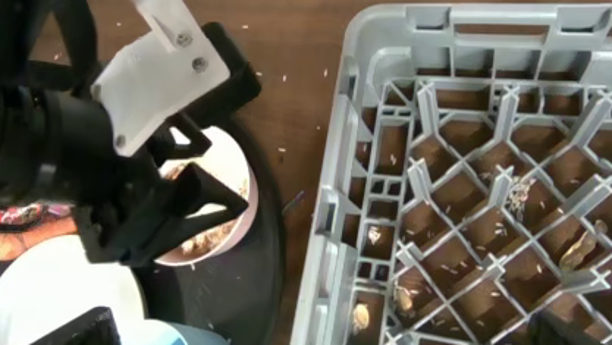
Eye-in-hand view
**How far would I have to move to get from point (x=609, y=19) to the grey plastic lattice crate at (x=554, y=191) in a straight line?**
0.122 metres

**Checking: how far is the grey plastic lattice crate at (x=554, y=191) from my camera right now?**
0.341 metres

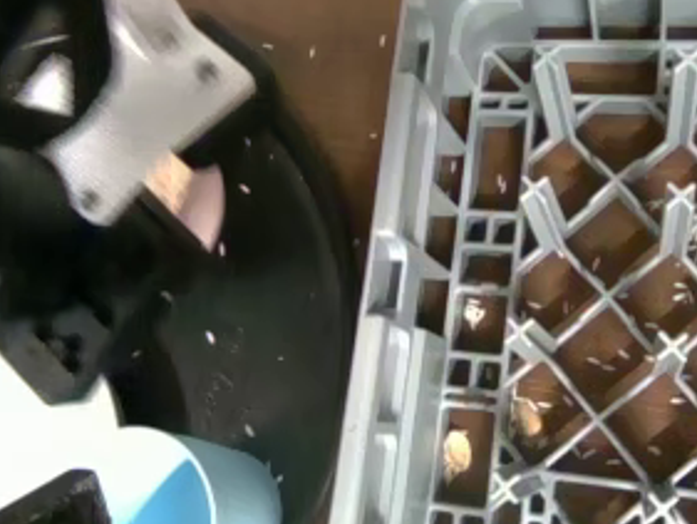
**How far would I have to move to get from point (x=621, y=214) to point (x=643, y=8) in a straight line?**
0.094 metres

**Checking: how far is the cup at (x=192, y=520) from my camera right now?**
0.351 metres

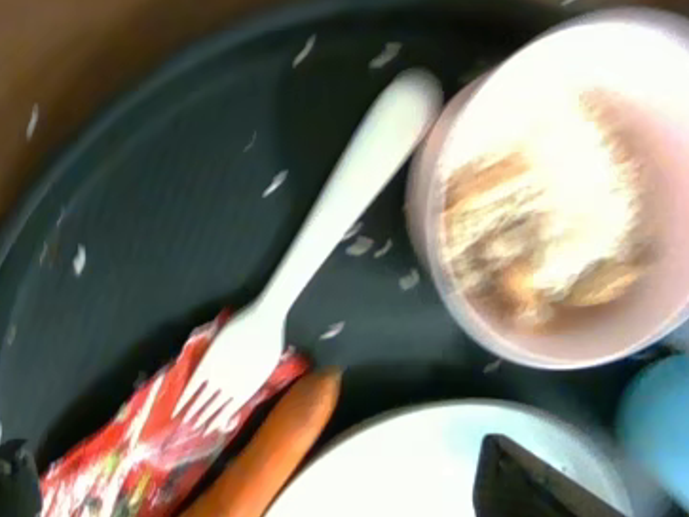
**How far would I have to move to get from the sausage at (x=251, y=478) to the wrapper at (x=135, y=478) in a straight line?**
0.046 metres

**Checking: how far is the sausage at (x=251, y=478) from my camera right now?**
0.241 metres

